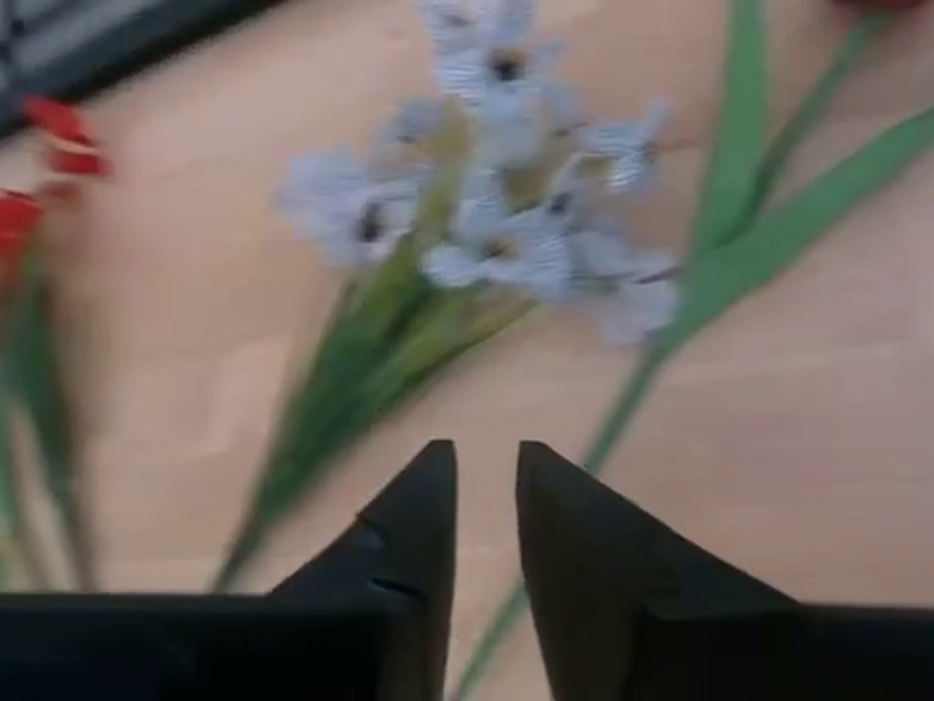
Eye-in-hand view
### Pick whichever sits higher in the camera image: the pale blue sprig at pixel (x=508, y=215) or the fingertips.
The pale blue sprig at pixel (x=508, y=215) is higher in the camera image.

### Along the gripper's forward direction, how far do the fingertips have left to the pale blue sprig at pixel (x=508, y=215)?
0.121 meters or so.

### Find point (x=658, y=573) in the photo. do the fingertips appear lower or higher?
The fingertips are higher in the photo.

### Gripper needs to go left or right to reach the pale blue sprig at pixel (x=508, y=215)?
Right for the pale blue sprig at pixel (x=508, y=215).

